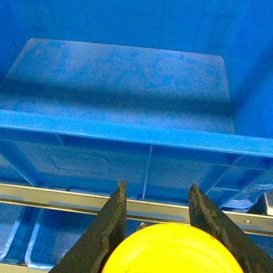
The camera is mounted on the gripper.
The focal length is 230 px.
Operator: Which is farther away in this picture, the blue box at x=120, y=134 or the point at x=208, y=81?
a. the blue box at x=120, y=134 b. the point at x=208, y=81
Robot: b. the point at x=208, y=81
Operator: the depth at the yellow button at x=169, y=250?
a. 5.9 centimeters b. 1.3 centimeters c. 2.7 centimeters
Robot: a. 5.9 centimeters
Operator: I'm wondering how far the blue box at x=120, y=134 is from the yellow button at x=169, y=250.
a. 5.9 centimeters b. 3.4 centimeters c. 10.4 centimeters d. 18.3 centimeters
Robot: c. 10.4 centimeters
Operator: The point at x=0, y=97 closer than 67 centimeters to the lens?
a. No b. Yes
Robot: b. Yes
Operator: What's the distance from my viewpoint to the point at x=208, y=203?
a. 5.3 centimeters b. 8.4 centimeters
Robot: b. 8.4 centimeters
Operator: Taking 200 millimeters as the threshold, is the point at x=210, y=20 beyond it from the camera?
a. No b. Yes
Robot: b. Yes
